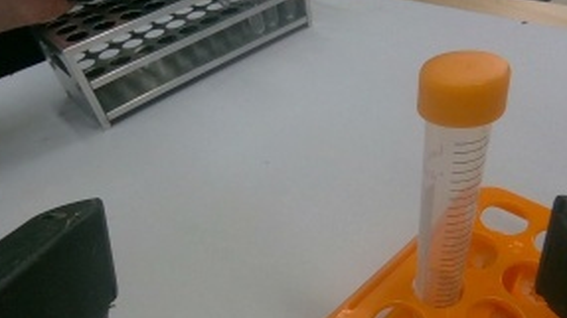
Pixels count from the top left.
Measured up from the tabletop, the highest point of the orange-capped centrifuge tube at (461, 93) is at 13.0 cm.
